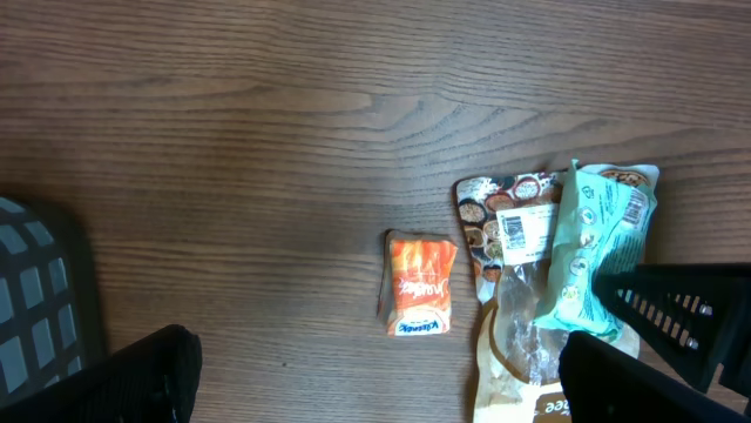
If you read the photo like a line of Hebrew text, does the teal snack bag at (608,201) come before or after the middle? Before
Would the barcode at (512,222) have to move leftward in the picture to reach its centre? Yes
If the barcode gets towed away from the middle of the image, which side goes last, right or left? Left
Which side of the image is free of the teal snack bag at (608,201), left or right? Left
